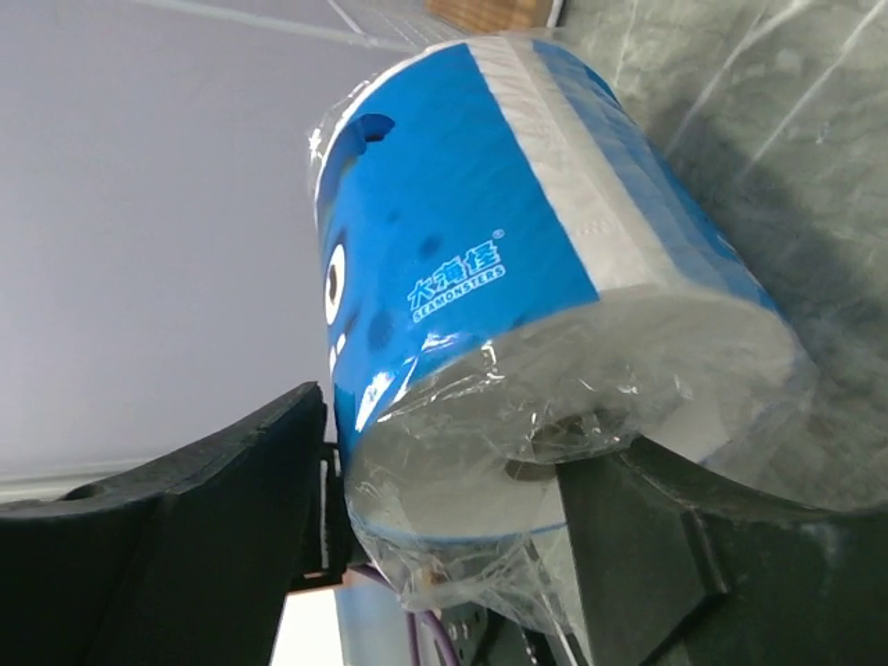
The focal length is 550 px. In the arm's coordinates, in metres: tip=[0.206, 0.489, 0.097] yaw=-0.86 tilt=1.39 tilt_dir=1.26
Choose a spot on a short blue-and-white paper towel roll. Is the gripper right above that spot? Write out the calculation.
Short blue-and-white paper towel roll: at (525, 274)
Spot straight below the gripper: (670, 397)
Gap right in the picture ≈ 0.064 m (as if seen from straight overhead; perspective puts the point's pixel left of the landing spot)
Gap up in the picture ≈ 0.020 m
Picture right, in the arm's axes = (cos(yaw), sin(yaw)) = (cos(-0.86), sin(-0.86)) = (0.652, -0.758)
Picture up, in the arm's axes = (-sin(yaw), cos(yaw)) = (0.758, 0.652)
Move = gap right · picture right + gap up · picture up = 0.064 · (0.652, -0.758) + 0.020 · (0.758, 0.652) = (0.057, -0.035) m
New position = tip + move = (0.206, 0.489) + (0.057, -0.035) = (0.263, 0.454) m
Distance to move = √(0.057² + (-0.035)²) = 0.067 m
Lined up (within 0.02 m)? 0.067 ≥ 0.02, so no
